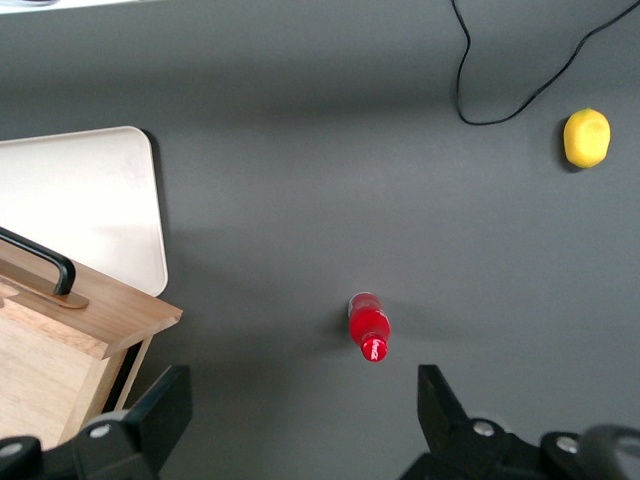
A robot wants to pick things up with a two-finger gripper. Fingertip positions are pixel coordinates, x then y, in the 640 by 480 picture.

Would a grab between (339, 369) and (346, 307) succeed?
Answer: No

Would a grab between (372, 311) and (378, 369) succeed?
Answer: Yes

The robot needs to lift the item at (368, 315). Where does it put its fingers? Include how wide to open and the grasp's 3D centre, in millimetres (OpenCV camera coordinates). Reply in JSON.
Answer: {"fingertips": [[342, 346], [401, 343]], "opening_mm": 68, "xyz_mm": [54, 120, 444]}

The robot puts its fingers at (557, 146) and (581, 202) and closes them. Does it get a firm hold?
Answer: No

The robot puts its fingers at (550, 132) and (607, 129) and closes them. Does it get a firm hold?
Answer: Yes

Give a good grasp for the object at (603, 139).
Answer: [[577, 109], [578, 171]]

